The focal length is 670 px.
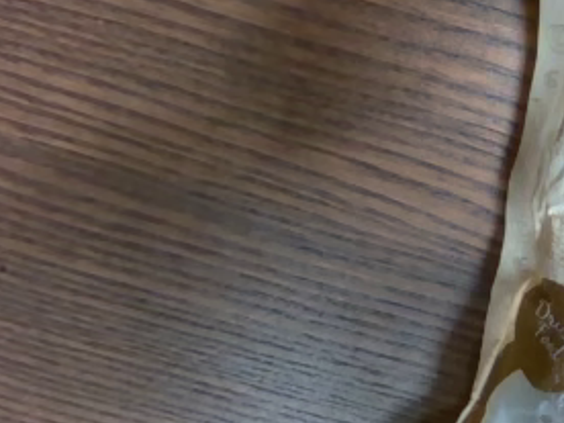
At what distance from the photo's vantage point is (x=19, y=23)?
0.16 metres

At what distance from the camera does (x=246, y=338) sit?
0.17 metres

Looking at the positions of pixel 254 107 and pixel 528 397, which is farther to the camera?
pixel 254 107

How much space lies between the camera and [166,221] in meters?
0.17

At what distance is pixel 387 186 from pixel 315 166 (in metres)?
0.02

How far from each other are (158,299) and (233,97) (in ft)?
0.18

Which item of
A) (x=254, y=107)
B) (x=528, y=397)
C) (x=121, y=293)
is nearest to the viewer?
(x=528, y=397)

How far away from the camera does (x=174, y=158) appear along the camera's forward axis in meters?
0.16

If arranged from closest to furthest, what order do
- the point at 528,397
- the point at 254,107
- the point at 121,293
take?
the point at 528,397
the point at 254,107
the point at 121,293

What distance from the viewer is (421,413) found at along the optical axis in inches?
6.40

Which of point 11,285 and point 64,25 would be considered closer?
point 64,25

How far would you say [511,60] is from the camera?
0.14 meters

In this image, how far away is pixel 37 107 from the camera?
0.17 metres

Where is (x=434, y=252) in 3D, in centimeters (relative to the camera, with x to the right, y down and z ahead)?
(3.5, 0.9, 15.1)

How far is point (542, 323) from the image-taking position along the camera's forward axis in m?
0.12

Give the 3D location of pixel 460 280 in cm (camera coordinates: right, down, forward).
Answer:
(4.2, 1.6, 15.1)

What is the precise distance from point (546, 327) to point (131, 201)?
9.9cm

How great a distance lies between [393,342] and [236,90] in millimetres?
69

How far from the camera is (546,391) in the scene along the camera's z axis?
12.5 cm

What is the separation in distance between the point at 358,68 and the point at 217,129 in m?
0.04

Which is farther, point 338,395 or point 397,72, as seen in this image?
point 338,395

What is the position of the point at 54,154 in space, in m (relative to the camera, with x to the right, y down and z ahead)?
(-0.050, -0.012, 0.167)
